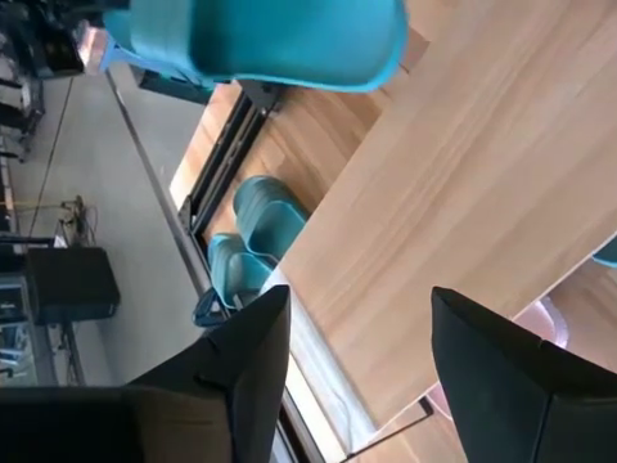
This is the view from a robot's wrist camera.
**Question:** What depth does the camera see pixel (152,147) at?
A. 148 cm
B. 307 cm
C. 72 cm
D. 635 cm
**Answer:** B.

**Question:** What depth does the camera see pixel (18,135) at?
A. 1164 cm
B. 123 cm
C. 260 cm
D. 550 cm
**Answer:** D.

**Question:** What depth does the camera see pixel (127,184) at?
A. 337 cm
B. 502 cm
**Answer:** A.

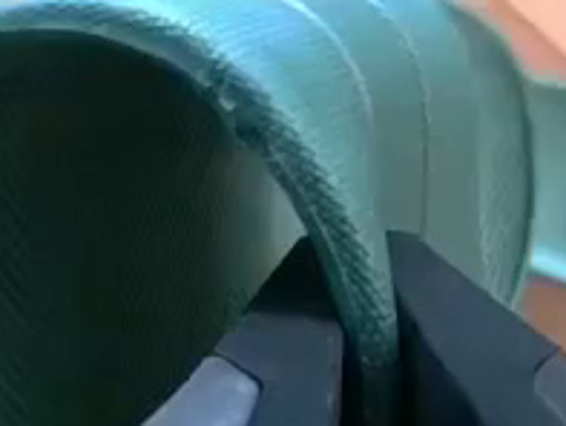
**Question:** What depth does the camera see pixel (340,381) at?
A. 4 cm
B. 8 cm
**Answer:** B.

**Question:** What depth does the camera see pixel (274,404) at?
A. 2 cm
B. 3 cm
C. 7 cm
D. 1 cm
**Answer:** C.

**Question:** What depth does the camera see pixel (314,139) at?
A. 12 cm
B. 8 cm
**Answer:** B.

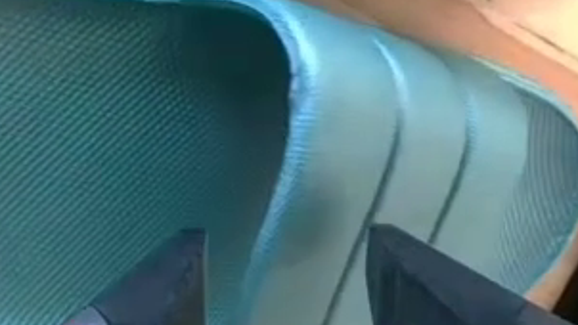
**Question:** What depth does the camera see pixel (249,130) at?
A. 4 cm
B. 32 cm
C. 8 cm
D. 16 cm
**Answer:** D.

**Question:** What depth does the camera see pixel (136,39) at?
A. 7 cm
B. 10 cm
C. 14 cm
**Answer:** C.

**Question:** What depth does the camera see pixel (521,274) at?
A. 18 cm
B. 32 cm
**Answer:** A.

